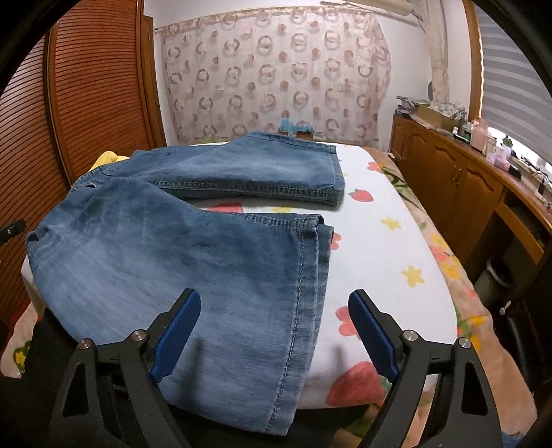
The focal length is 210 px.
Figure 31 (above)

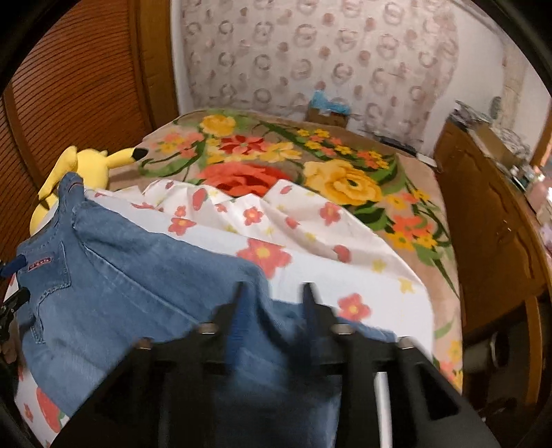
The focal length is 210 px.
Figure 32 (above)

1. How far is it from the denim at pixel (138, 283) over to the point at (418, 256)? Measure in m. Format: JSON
{"value_m": 0.65}
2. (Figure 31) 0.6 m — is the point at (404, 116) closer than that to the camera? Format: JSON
{"value": false}
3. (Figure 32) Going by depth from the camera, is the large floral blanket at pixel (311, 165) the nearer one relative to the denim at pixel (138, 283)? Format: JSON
{"value": false}
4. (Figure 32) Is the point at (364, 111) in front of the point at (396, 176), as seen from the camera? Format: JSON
{"value": false}
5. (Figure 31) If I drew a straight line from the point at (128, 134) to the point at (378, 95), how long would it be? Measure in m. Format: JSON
{"value_m": 1.97}
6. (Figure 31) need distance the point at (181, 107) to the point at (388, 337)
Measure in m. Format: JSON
{"value_m": 2.39}
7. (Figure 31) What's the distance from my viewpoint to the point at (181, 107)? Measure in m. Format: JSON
{"value_m": 1.78}
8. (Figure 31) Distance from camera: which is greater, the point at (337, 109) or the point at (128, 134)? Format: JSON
{"value": "point at (337, 109)"}
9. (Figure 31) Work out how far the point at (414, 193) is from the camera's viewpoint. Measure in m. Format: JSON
{"value_m": 1.43}
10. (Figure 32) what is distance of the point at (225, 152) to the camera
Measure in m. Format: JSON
{"value_m": 0.81}
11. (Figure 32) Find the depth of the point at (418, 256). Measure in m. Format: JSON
{"value_m": 0.52}
